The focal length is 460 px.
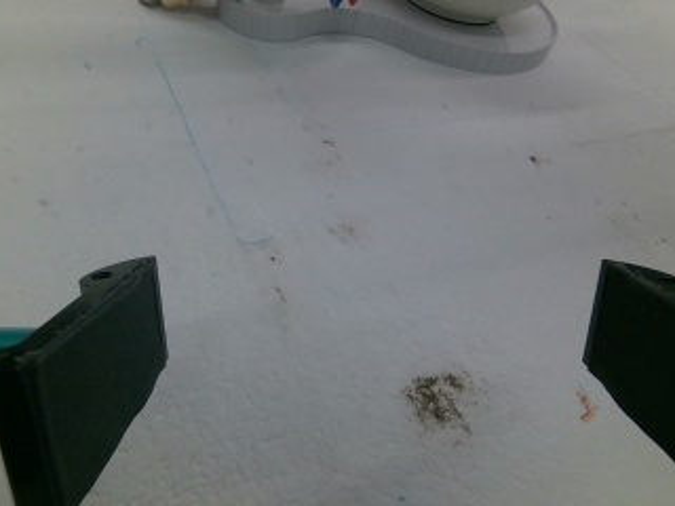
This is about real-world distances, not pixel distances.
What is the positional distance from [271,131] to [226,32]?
0.09m

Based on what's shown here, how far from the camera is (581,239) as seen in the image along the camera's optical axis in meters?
0.22

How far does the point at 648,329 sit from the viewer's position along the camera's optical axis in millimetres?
81

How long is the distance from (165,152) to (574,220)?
0.20m

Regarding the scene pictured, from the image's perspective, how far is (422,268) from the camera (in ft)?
0.61

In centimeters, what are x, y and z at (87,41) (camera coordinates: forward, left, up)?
(23.1, 12.8, 10.9)

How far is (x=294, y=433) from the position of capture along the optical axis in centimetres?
13.5

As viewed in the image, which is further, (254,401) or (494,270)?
(494,270)

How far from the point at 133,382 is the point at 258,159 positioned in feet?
0.46

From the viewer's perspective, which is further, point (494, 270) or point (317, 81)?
point (317, 81)

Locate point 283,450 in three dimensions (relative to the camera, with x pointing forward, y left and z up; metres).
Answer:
(0.132, 0.016, -0.057)

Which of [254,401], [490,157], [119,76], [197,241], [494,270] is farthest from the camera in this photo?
[490,157]

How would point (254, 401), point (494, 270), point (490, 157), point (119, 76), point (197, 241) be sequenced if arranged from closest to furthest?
point (254, 401)
point (197, 241)
point (494, 270)
point (119, 76)
point (490, 157)

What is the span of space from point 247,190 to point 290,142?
0.04 meters

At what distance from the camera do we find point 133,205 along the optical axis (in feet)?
0.57

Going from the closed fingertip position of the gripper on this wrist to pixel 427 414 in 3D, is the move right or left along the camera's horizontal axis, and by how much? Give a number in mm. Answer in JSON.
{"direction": "right", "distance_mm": 21}

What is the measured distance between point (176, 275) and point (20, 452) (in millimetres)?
105

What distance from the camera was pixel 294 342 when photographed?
0.15m

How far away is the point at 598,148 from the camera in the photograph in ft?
0.90

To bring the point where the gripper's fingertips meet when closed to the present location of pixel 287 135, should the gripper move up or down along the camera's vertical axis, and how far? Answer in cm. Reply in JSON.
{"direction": "up", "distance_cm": 6.3}

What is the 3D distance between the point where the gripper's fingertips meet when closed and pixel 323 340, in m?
0.05

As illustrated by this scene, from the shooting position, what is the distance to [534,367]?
0.551 feet

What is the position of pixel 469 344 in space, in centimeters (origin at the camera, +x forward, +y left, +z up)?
(16.8, -4.8, -3.4)

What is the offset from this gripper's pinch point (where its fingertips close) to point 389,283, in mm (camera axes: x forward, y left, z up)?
(64, -12, -4)

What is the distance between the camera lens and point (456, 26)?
0.30 meters

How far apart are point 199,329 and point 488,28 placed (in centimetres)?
28.5

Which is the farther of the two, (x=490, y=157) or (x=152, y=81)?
(x=490, y=157)
